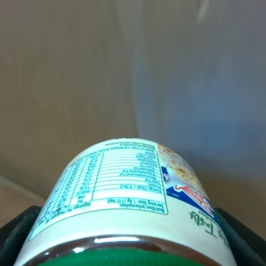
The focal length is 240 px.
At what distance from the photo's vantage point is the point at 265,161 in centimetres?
14.3

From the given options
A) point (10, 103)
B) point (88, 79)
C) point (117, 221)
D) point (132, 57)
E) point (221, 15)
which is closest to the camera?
point (117, 221)

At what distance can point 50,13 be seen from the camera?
14.9cm

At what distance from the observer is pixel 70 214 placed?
6.7cm

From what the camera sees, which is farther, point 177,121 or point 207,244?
point 177,121

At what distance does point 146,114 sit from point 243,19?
80mm

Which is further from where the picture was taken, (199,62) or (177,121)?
(177,121)

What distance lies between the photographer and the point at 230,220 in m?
0.080

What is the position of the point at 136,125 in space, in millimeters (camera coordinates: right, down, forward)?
(2, -6, 174)

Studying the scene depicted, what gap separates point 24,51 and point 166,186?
163 mm

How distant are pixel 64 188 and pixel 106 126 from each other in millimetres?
110

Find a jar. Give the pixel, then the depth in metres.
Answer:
(125, 194), 0.070 metres

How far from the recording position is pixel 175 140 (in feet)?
0.544

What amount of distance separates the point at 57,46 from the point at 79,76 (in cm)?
2.4

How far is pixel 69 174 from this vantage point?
90 mm

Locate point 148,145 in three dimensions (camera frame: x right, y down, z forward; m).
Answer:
(0.006, 0.005, 0.097)

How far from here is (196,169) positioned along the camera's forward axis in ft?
0.569

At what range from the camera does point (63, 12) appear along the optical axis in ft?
0.471
